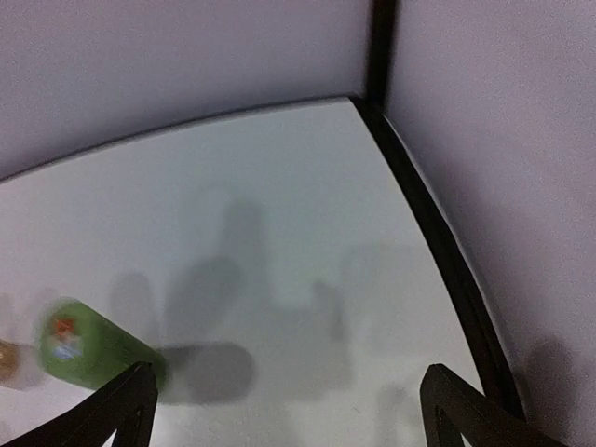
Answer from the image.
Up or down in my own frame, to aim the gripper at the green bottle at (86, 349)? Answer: Down.
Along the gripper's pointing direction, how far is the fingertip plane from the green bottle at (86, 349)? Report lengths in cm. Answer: 3.5 centimeters.
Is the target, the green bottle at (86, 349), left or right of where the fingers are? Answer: Left.
